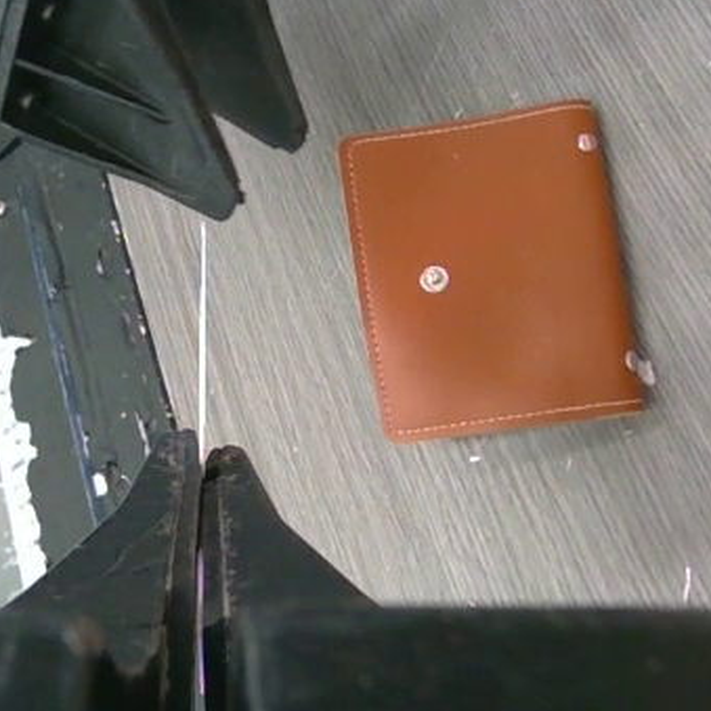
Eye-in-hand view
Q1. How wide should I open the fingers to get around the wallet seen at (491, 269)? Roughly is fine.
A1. 8 cm

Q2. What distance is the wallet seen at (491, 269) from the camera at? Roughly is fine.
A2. 29 cm

